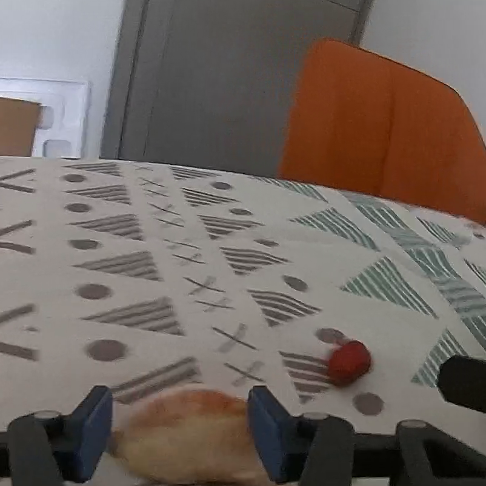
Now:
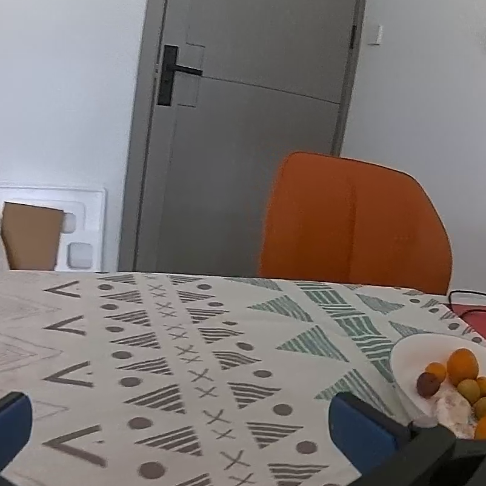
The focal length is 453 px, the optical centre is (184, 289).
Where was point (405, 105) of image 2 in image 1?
[435, 20]
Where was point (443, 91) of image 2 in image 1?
[483, 11]
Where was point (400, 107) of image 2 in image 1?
[429, 22]
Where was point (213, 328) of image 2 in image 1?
[241, 248]
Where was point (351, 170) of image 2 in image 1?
[389, 70]
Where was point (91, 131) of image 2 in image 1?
[76, 17]
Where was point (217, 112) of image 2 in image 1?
[222, 4]
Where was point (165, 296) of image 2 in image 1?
[164, 194]
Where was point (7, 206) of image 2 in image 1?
out of view
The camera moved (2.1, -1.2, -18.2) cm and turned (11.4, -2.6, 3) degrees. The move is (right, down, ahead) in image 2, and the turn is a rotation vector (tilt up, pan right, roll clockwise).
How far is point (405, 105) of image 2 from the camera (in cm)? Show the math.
Same point in image 1: (435, 20)
Lens distortion: too large to triangulate
Depth ≈ 134.3 cm
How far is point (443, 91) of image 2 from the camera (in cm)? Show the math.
Same point in image 1: (483, 11)
Lens distortion: too large to triangulate
Depth ≈ 114.2 cm
